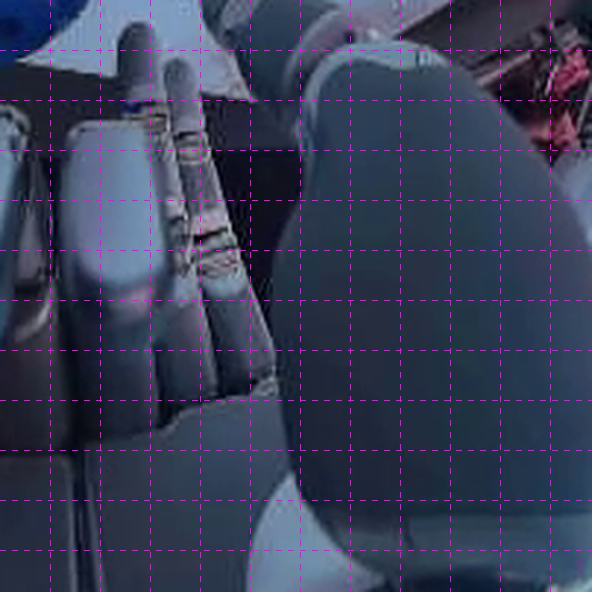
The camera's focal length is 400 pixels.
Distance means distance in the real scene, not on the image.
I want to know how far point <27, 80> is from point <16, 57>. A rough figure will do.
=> 7 cm
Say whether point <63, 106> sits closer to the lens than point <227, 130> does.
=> Yes
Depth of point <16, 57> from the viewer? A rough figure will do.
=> 10 cm
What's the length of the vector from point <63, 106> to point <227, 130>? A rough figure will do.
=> 21 cm
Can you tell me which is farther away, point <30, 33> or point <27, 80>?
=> Point <27, 80>
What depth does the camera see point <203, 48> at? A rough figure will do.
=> 20 cm
